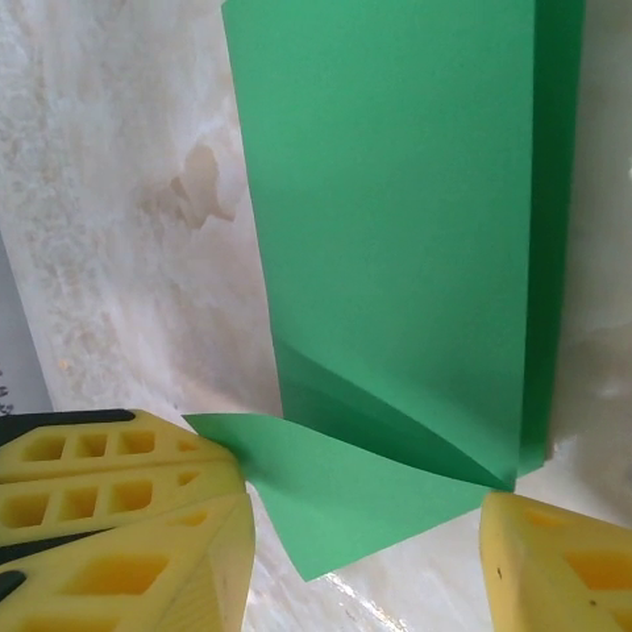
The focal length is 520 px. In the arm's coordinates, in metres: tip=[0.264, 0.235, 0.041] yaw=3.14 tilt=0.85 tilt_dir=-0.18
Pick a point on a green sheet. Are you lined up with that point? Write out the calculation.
Green sheet: pixel (395, 132)
Going straight down, the gripper lands at: (465, 458)
Gap right in the image ≈ -0.020 m
Gap up in the image ≈ 0.066 m
Image right, in the arm's axes = (cos(yaw), sin(yaw)) = (cos(3.14), sin(3.14)) = (-1.000, 0.002)
Image up, in the arm's axes = (-sin(yaw), cos(yaw)) = (-0.002, -1.000)
Move = gap right × image right + gap up × image up = -0.020 × (-1.000, 0.002) + 0.066 × (-0.002, -1.000) = (0.020, -0.066) m
New position = tip + move = (0.264, 0.235) + (0.020, -0.066) = (0.284, 0.169) m
Length of the move = √(0.020² + (-0.066)²) = 0.069 m
Lined up (within 0.02 m)? 0.069 ≥ 0.02, so no
